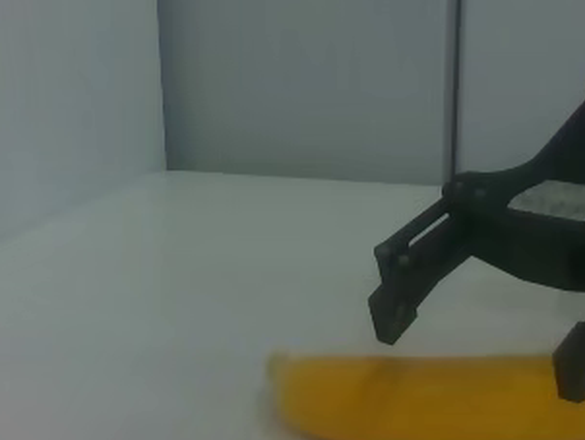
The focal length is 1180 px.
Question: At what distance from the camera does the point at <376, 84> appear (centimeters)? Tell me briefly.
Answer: The camera is 94.9 cm from the point at <376, 84>.

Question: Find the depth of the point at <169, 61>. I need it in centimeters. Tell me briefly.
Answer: About 101.1 cm.

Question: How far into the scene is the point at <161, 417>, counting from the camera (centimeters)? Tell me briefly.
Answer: Roughly 51.0 cm from the viewpoint.

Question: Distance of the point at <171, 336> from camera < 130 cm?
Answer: Yes

